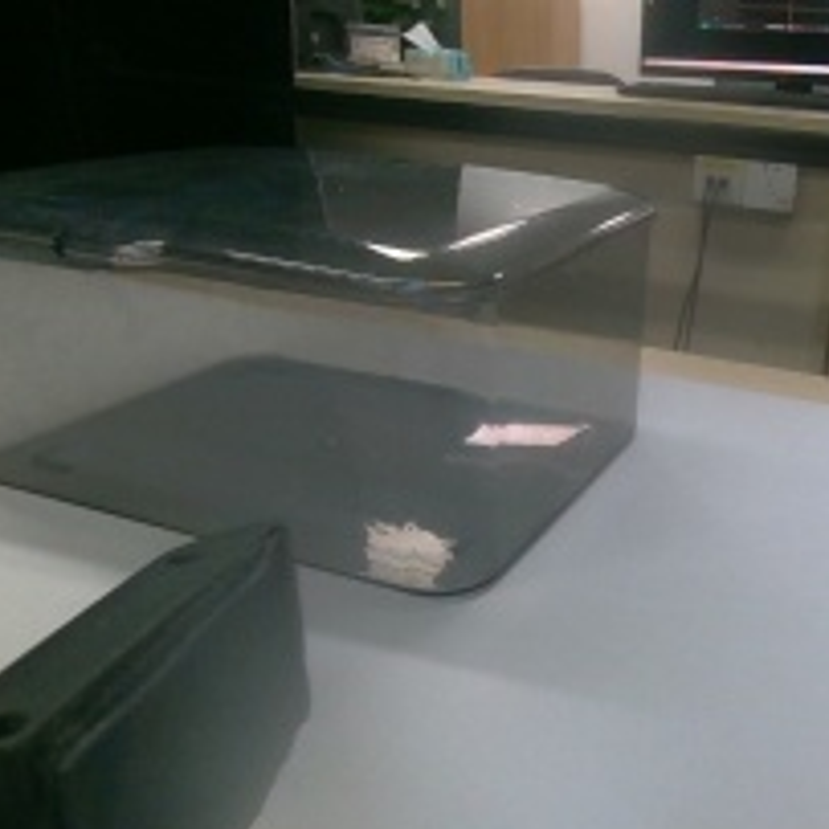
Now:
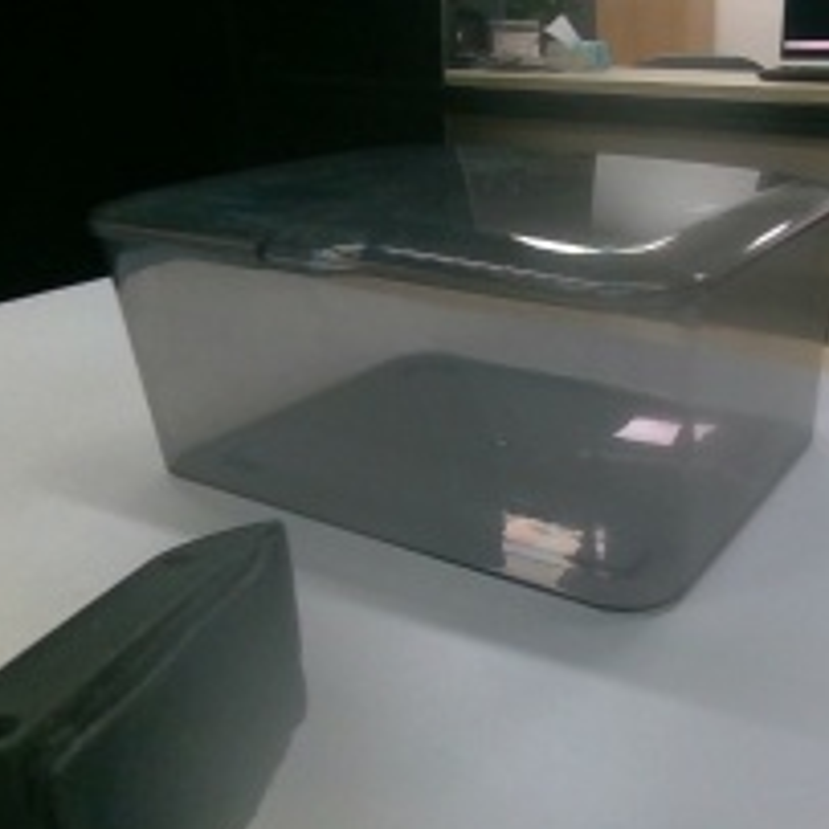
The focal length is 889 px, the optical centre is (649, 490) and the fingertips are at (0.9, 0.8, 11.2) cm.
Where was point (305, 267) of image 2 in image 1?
[106, 263]
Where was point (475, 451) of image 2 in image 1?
[298, 449]
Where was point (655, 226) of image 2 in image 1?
[461, 227]
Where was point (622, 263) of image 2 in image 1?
[427, 262]
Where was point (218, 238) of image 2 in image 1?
[15, 233]
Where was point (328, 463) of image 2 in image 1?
[142, 462]
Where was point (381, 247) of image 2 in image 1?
[184, 243]
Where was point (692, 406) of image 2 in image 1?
[497, 400]
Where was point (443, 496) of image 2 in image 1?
[259, 491]
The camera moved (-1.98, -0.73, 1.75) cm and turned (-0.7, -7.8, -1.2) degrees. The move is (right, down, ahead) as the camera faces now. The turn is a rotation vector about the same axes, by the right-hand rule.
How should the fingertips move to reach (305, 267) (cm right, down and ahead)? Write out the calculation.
In image 1: (106, 263)
Lens distortion: small
Corrected for the turn = (106, 263) rotated by (0.7, 7.8, 1.2) degrees = (263, 258)
Disparity in x = 263 - 305 = -42 px
Pixels from centre = 263 - 649 = -386 px
Depth = (focal length * move right - pixels from centre * move ahead) / disparity = (889 * (-1.98) - (-386) * 1.75) / (-42) = (-1760.22 - (-675.5)) / (-42) = -1084.72 / (-42) = 25.8 cm
Right of the camera = (x - centre x) * depth / focal length = (305 - 649) * 25.8 / 889 = -10.0 cm
Down from the camera = (y - centre y) * depth / focal length = (267 - 490) * 25.8 / 889 = -6.5 cm
From the fingertips = (right, down, depth) - fingertips = (-10.0, -6.5, 25.8) - (0.9, 0.8, 11.2) = (-10.9, -7.3, 14.6) cm
Between the fingers? no
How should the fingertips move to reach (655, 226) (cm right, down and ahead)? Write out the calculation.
In image 1: (461, 227)
Lens distortion: small
Corrected for the turn = (461, 227) rotated by (0.7, 7.8, 1.2) degrees = (590, 218)
Disparity in x = 590 - 655 = -65 px
Pixels from centre = 590 - 649 = -59 px
Depth = (focal length * move right - pixels from centre * move ahead) / disparity = (889 * (-1.98) - (-59) * 1.75) / (-65) = (-1760.22 - (-103.25)) / (-65) = -1656.97 / (-65) = 25.5 cm
Right of the camera = (x - centre x) * depth / focal length = (655 - 649) * 25.5 / 889 = 0.2 cm
Down from the camera = (y - centre y) * depth / focal length = (226 - 490) * 25.5 / 889 = -7.6 cm
From the fingertips = (right, down, depth) - fingertips = (0.2, -7.6, 25.5) - (0.9, 0.8, 11.2) = (-0.7, -8.4, 14.3) cm
Between the fingers? no
